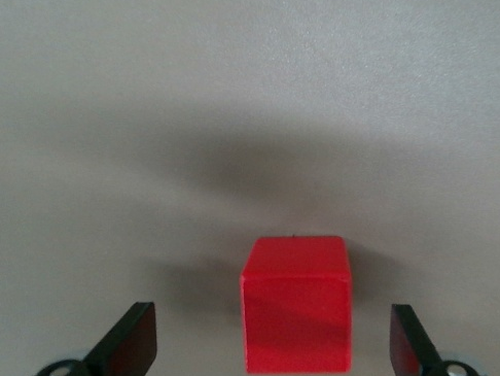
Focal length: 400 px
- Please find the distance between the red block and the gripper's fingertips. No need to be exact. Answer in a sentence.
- The red block sits 2 cm from the gripper's fingertips.
